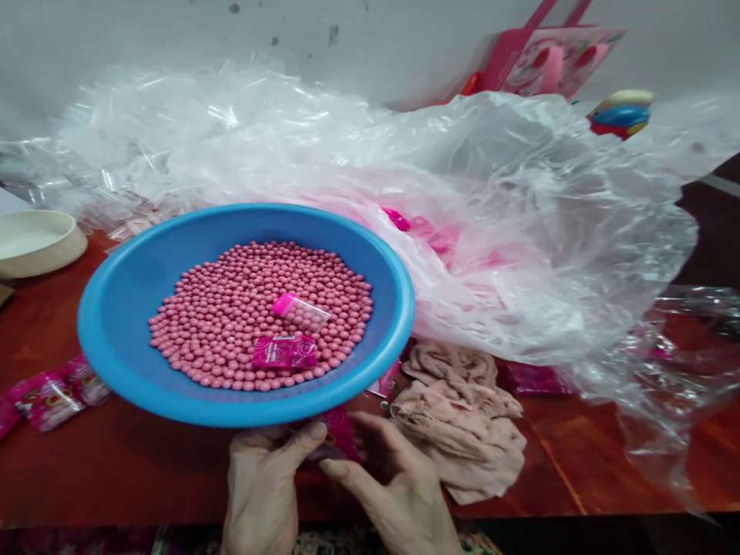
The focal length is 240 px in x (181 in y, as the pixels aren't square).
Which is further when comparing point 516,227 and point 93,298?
point 516,227

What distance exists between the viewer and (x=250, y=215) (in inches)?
11.92

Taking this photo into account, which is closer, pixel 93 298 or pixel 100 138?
pixel 93 298

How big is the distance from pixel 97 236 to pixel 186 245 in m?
0.249

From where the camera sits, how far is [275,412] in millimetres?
163

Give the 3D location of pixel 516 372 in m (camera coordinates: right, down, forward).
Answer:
(0.156, 0.142, 0.343)

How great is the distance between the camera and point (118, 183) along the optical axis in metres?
0.332

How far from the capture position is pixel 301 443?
186mm

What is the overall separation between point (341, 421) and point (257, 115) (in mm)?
624

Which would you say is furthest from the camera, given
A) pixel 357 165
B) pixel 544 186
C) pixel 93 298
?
pixel 357 165

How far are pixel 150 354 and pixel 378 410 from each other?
0.844 ft

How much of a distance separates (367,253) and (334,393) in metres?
0.204

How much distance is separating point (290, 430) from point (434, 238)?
0.384m

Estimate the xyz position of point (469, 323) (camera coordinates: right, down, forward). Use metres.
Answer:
(0.096, 0.063, 0.298)

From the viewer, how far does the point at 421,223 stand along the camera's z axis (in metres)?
0.453

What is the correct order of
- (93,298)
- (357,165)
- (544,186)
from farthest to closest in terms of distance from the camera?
(357,165), (544,186), (93,298)

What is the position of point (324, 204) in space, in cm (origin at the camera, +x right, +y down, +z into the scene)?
(-5.8, -12.8, 31.6)

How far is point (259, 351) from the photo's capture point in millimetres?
233

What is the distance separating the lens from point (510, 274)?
1.072 ft

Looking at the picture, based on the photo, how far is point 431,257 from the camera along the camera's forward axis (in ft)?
1.045

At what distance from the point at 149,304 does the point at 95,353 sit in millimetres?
108

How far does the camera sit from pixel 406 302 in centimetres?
25.9
